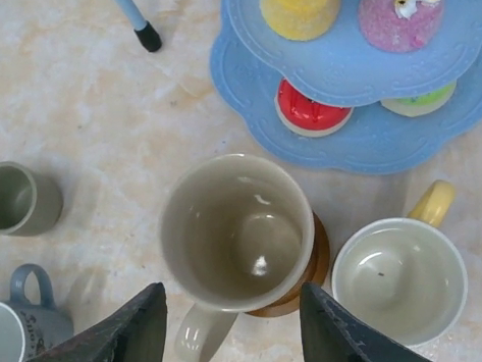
- Suppose the small grey mug at pixel (14,201) stays put and the cream mug at pixel (236,217) is blown away from it. Would the cream mug at pixel (236,217) drift to the right in the photo?
- yes
- To narrow the gap between the small grey mug at pixel (14,201) and the cream mug at pixel (236,217) by nudging only the cream mug at pixel (236,217), which side of the cream mug at pixel (236,217) do you touch, left or right, in the camera's view?
- right
